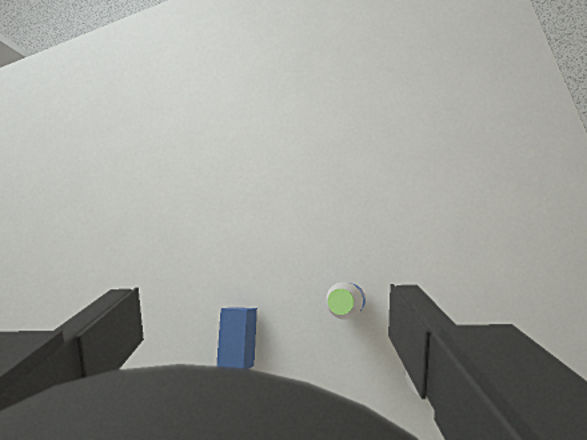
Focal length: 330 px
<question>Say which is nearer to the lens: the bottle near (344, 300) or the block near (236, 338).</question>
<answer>Closer: the bottle</answer>
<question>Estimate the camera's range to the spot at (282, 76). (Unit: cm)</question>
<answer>I'd estimate 61.0 centimeters.</answer>
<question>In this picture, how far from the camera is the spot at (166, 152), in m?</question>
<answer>I'd say 0.644 meters.</answer>
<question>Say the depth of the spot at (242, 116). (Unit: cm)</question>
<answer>Looks like 61.5 centimeters.</answer>
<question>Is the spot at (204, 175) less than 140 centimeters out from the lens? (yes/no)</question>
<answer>yes</answer>
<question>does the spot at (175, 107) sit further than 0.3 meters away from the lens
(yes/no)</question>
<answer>yes</answer>
